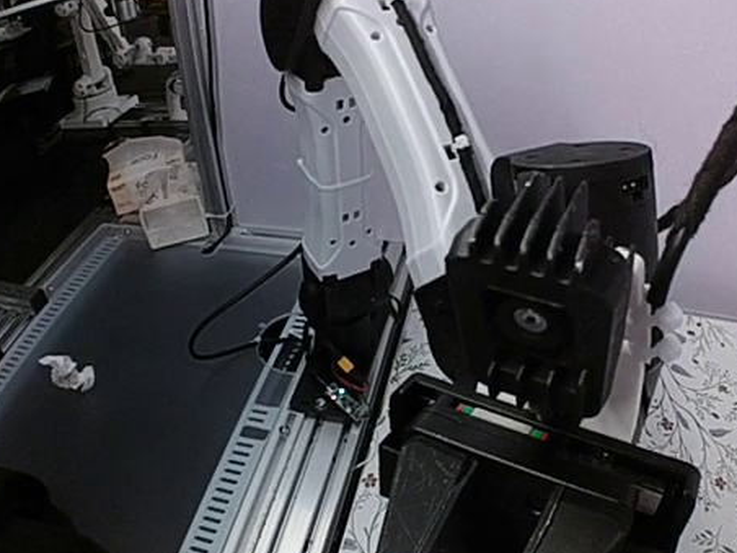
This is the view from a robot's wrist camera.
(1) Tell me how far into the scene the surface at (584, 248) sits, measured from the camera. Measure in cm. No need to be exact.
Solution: 9 centimeters
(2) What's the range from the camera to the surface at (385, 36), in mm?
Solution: 297 millimeters
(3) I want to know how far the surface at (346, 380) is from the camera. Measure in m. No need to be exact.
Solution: 0.57 meters
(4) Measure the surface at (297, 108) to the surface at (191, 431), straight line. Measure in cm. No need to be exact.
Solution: 35 centimeters
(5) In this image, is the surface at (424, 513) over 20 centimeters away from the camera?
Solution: Nope
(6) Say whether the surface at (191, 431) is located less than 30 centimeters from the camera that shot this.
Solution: Nope
